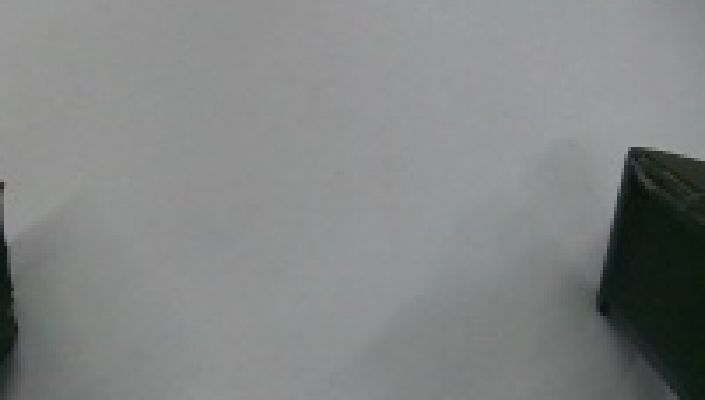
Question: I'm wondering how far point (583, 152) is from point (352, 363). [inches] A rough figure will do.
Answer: approx 2 inches

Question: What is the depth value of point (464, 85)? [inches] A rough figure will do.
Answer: Close to 5 inches.

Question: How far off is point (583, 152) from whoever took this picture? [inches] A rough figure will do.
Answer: Its depth is about 5 inches.

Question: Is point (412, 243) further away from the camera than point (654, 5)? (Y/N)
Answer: N

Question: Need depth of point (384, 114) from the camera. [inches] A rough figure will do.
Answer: About 5 inches from the camera.

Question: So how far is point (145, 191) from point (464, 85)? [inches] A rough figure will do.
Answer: It comes to 2 inches.

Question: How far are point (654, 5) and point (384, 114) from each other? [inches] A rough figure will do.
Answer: 2 inches

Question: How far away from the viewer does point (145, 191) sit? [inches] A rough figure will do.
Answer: Approximately 4 inches.

